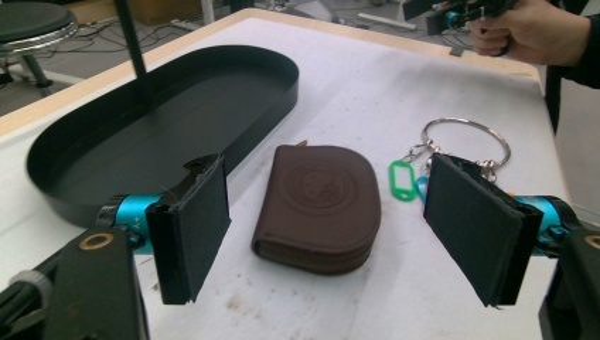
Q: Locate the pouch in 3D relative to the camera. Output x, y, z in cm, where the axes are x right, y up, z backward.
A: (1.3, -2.6, -21.9)
